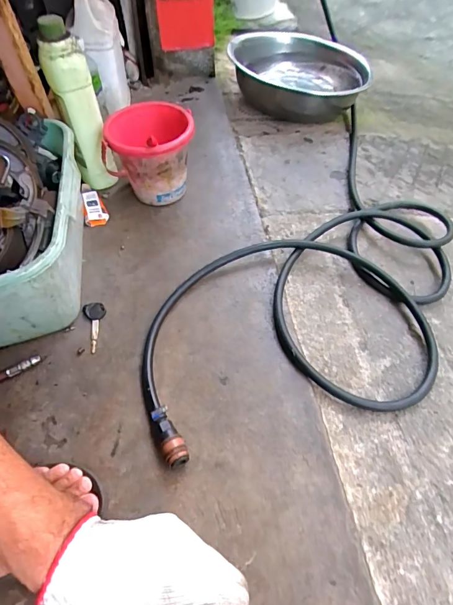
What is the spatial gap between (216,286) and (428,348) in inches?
13.02

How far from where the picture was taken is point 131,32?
0.971 metres

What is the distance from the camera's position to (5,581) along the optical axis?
389mm

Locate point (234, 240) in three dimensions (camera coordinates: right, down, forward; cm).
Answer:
(1.5, -10.9, 66.5)

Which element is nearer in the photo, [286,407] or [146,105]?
[286,407]

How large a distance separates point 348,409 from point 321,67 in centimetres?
97.0

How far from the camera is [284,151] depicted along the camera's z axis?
838 mm

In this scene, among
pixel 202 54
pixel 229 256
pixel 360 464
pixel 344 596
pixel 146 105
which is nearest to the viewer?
pixel 344 596

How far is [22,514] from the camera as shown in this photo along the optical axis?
0.251m

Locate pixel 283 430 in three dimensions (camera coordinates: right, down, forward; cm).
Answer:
(7.0, 15.7, 46.7)

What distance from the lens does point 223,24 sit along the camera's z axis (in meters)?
1.265

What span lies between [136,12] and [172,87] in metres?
0.175

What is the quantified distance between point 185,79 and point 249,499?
1.021 m

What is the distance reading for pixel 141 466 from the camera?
17.87 inches

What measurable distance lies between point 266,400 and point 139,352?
190 millimetres

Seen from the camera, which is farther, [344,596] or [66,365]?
[66,365]

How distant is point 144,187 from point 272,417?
1.485 feet

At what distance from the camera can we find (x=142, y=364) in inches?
20.87

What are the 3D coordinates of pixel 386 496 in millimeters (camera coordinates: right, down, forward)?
(185, 225, 443)

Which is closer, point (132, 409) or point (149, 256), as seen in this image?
point (132, 409)

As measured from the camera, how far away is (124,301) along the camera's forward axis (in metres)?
0.602

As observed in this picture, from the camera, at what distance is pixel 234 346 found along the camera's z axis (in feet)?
1.788

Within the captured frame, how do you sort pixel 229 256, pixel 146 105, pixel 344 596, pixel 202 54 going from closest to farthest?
pixel 344 596 < pixel 229 256 < pixel 146 105 < pixel 202 54
